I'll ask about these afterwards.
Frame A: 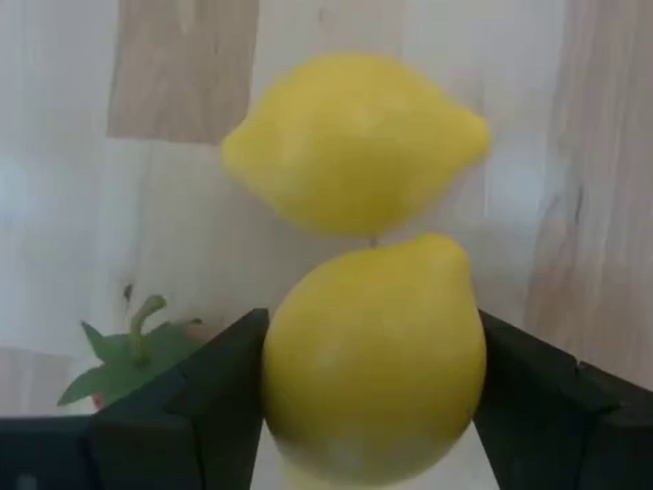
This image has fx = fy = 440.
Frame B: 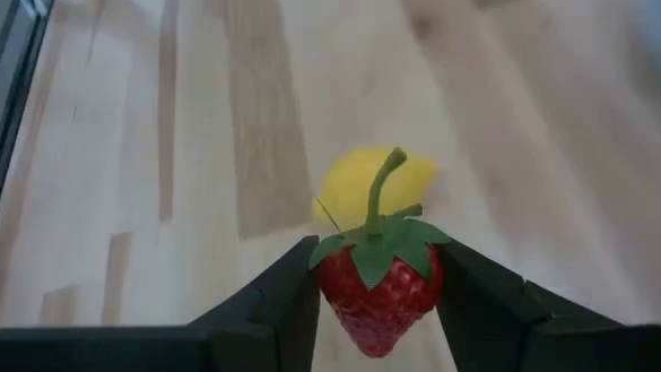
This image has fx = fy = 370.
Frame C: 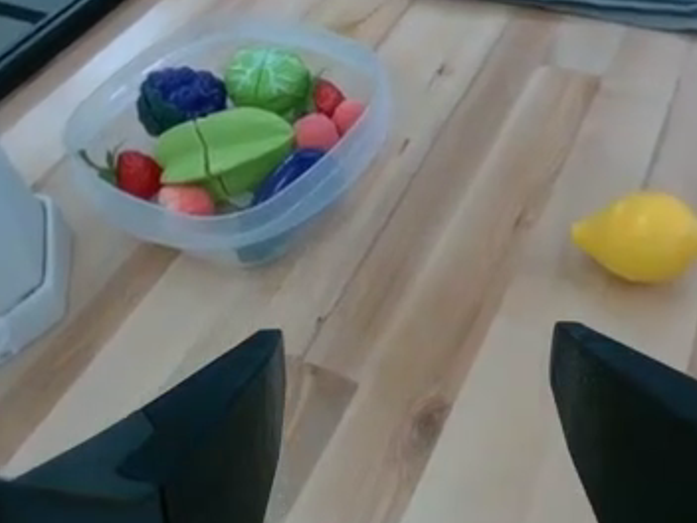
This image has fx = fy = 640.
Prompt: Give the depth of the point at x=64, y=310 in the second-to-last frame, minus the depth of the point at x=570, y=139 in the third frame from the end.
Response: 4 inches

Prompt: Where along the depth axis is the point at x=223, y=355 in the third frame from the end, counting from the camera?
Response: about 3 inches

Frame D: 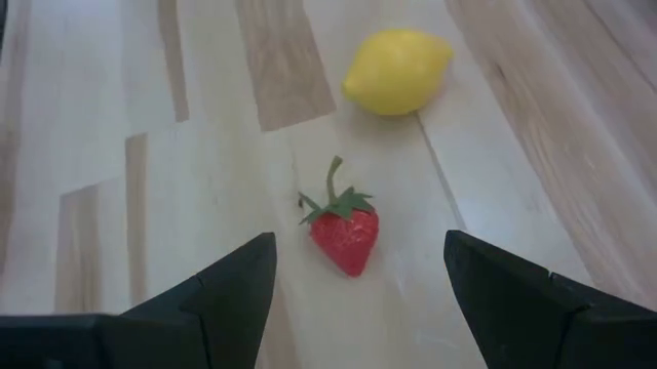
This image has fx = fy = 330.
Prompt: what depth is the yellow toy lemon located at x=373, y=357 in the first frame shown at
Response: about 3 inches

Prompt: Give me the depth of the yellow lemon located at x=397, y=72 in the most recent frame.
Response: about 6 inches

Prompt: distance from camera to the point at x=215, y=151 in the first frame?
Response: about 5 inches

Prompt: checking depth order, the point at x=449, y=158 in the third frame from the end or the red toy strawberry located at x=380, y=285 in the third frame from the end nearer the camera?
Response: the red toy strawberry located at x=380, y=285 in the third frame from the end

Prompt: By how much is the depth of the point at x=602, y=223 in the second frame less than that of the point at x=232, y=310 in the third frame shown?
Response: 7 inches

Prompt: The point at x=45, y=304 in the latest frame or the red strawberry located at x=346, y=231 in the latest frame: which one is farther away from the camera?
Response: the point at x=45, y=304 in the latest frame

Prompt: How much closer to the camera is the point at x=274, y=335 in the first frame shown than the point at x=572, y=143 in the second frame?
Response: 4 inches

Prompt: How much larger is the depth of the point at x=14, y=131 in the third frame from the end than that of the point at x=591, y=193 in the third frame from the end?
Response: about 5 inches

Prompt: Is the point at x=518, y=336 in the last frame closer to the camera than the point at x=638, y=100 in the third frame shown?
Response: yes

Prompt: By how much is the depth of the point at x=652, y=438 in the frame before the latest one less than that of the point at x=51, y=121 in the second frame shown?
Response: 9 inches

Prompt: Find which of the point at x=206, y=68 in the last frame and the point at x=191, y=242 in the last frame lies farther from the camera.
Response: the point at x=206, y=68 in the last frame

